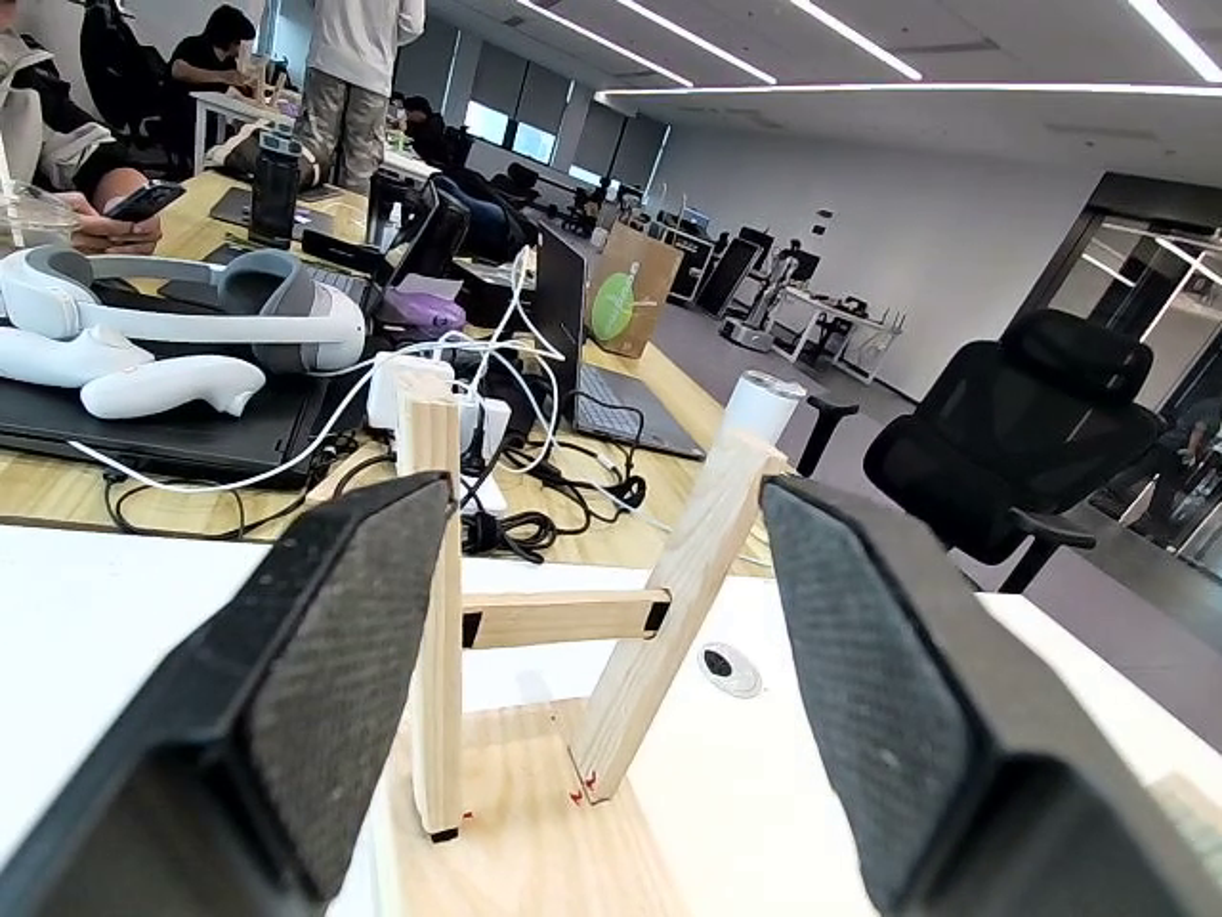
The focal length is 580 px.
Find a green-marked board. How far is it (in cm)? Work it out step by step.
Position in the image: (615, 306)
Endpoints: (603, 346), (649, 239)
Apparent size = √((649 - 603)² + (346 - 239)²) = 116 px
True size ≈ 25.6 cm
Distance from the camera = focal length · true size / apparent size = 580 · 25.6 / 116 = 128.0 cm
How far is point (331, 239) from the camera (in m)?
1.185
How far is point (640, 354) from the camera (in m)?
1.416
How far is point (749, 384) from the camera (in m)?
0.782
